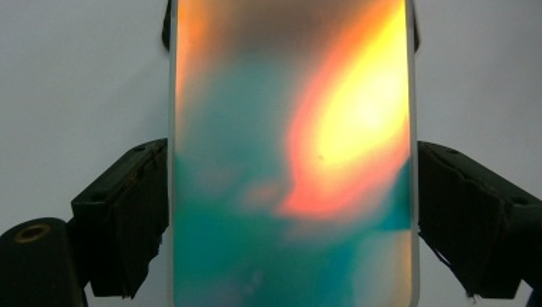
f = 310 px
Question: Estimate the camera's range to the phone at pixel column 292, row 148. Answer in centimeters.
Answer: Its depth is about 8.2 cm.

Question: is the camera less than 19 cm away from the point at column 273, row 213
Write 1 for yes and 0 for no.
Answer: 1

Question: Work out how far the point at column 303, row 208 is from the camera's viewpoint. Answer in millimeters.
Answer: Its depth is about 82 mm.

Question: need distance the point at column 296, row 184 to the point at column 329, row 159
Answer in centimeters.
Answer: Best guess: 1.1 cm.

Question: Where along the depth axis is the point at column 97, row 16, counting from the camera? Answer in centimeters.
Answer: 20.9 cm from the camera.

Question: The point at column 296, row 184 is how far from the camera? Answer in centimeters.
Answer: It's about 8.2 cm away.

